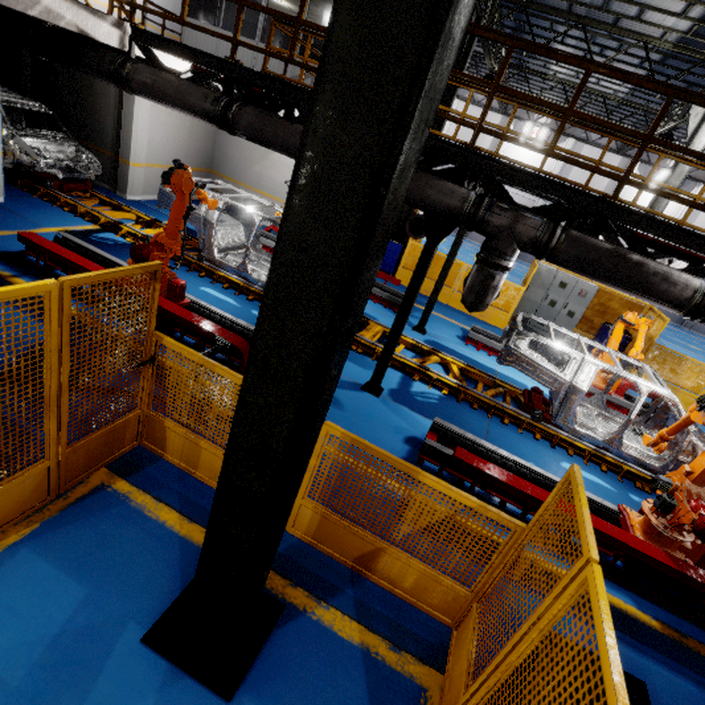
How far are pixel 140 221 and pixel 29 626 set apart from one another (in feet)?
33.1

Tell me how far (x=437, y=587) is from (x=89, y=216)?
11.2 meters

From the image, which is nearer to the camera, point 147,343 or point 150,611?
point 150,611

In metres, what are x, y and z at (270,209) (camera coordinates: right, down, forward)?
(-2.91, -5.11, 15.27)

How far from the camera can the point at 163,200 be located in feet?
30.6

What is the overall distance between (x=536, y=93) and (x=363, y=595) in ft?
92.5

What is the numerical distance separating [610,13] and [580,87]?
409 inches

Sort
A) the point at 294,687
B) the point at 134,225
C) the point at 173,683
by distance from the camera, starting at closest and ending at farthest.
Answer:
the point at 173,683 < the point at 294,687 < the point at 134,225

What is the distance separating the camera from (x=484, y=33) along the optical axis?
5377 millimetres

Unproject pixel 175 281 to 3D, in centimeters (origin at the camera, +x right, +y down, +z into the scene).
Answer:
(-301, -122, 731)

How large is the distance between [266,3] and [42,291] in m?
15.1

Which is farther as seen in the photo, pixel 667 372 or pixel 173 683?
pixel 667 372

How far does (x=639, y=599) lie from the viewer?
17.4 feet

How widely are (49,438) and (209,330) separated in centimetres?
304

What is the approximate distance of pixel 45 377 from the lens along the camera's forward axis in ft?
11.3

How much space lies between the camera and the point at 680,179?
1315cm

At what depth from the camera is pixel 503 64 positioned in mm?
5407

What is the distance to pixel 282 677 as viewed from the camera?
11.1ft

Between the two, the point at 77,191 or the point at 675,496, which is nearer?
the point at 675,496

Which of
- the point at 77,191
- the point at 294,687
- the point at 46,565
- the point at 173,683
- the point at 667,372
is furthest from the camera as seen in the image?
the point at 667,372

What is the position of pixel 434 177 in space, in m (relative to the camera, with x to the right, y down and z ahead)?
(1.13, -2.39, 5.77)

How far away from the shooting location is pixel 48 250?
720cm

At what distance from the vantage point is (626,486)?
7.63 meters
